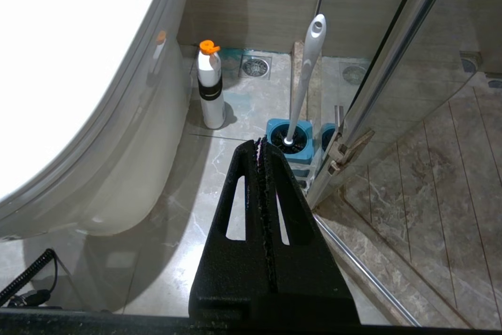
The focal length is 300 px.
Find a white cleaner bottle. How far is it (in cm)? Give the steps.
Pixel: (207, 61)
Edges: (198, 85), (221, 83)
Size in the image = √((221 − 198)² + (85 − 83)²) = 23 px
Physical size ≈ 5.3 cm
Depth = focal length × physical size / size in the image = 300 × 5.3 / 23 = 69.1 cm
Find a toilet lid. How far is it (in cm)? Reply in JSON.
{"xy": [23, 53], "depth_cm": 41.7}
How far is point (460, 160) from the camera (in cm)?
74.9
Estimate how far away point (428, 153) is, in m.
0.761
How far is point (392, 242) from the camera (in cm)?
65.3
